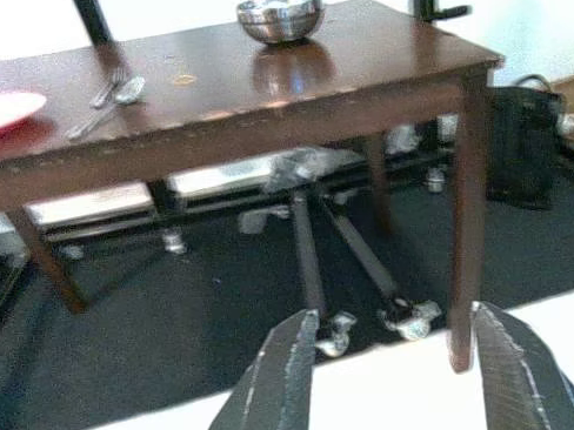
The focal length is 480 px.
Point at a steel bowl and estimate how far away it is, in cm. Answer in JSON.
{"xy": [280, 14], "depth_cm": 77.6}
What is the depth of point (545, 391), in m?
0.078
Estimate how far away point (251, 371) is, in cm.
8.6
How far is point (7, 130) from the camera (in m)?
0.607
